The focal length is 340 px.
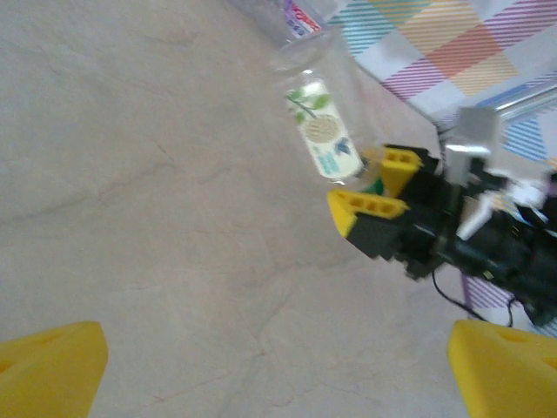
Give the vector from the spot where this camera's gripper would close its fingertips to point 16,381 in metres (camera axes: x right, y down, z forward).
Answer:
(-0.048, -0.004, -0.030)

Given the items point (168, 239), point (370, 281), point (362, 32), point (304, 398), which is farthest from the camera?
point (362, 32)

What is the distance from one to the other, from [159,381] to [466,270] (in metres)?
0.245

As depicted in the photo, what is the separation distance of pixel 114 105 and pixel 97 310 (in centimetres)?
15.6

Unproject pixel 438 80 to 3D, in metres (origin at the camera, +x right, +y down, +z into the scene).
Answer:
(0.299, -0.235, 0.615)

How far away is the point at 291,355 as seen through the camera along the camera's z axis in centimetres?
33.0

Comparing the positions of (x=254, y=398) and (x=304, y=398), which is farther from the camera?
(x=304, y=398)

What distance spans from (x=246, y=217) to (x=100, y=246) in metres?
0.135

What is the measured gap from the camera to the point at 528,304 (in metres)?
0.263

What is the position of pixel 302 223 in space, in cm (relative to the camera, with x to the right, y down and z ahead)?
(3.2, 1.5, 38.3)

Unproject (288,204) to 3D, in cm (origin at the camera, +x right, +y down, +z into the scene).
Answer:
(1.6, -0.7, 37.5)

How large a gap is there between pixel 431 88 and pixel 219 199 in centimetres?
51.9

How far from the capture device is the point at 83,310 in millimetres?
223

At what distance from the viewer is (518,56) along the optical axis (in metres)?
0.561

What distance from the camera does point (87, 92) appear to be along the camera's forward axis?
0.848 feet

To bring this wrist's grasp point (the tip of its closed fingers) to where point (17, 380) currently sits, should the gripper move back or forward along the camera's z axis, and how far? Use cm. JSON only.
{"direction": "back", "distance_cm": 3.0}

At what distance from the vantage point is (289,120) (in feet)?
1.345

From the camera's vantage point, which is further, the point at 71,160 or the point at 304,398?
the point at 304,398

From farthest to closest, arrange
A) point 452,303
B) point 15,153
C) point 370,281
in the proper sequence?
point 452,303 > point 370,281 > point 15,153

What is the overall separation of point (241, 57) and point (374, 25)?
0.237m

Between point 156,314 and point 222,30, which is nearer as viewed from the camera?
point 156,314

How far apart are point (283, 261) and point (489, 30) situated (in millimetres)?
476

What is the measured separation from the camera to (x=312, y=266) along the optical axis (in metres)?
0.378

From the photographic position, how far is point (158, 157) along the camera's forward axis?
0.285m

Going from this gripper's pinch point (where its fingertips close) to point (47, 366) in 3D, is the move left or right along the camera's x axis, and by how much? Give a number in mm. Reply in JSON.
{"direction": "left", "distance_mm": 48}

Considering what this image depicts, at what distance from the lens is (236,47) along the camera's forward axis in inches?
14.90

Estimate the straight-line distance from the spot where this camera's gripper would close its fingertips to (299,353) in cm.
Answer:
26.7
